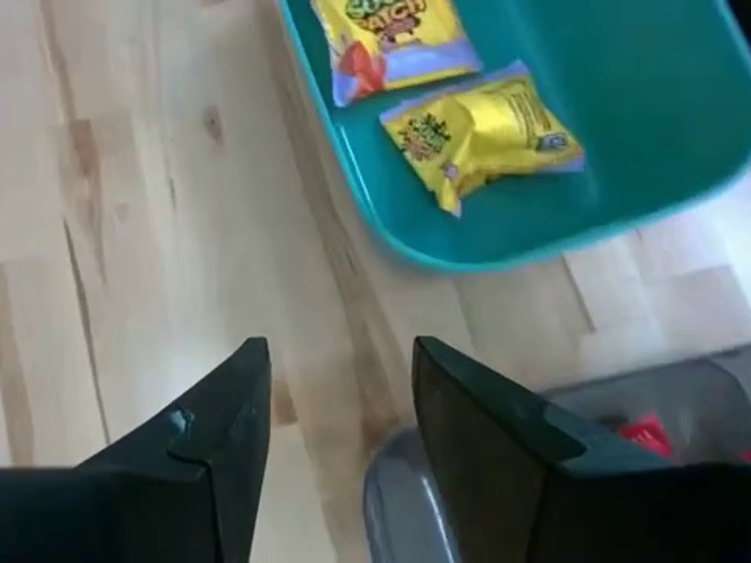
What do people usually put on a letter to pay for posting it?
A postage stamp
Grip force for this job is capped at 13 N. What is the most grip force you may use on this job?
You may use at most 13 N of grip force.
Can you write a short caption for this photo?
A gripper hovers near a teal bin holding two yellow packets, with a grey bin close by.
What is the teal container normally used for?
Holding or sorting small items
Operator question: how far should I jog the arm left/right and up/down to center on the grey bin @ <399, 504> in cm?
Right: 3.1 cm, then down: 11.5 cm
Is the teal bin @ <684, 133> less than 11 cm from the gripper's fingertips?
No
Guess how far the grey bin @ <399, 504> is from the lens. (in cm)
22.2 cm
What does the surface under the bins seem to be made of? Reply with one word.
Wood
